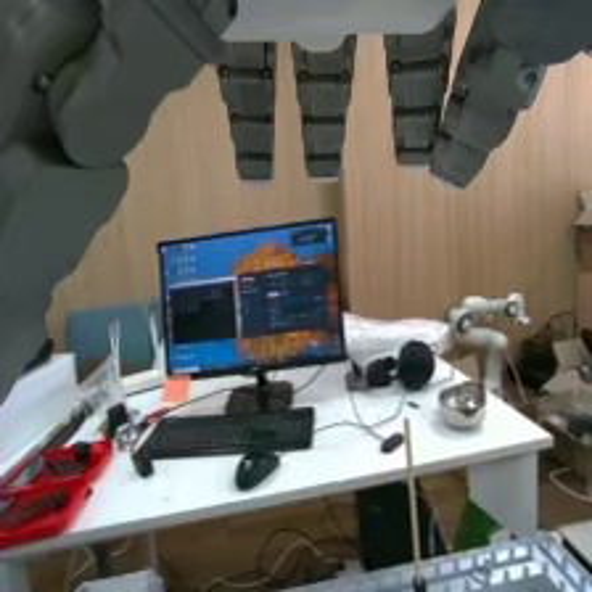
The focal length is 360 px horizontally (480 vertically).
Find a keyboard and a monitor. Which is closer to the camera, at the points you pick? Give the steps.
Keyboard: pixel (292, 429), depth ≈ 91.6 cm
Monitor: pixel (257, 299), depth ≈ 109.6 cm
Depths: 91.6 < 109.6
Closer to the camera: keyboard
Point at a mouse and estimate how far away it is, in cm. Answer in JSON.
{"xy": [255, 469], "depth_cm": 75.9}
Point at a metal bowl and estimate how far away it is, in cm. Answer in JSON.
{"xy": [461, 405], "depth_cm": 85.4}
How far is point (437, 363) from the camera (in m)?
1.217
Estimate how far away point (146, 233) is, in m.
2.743
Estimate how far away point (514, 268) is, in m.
2.938
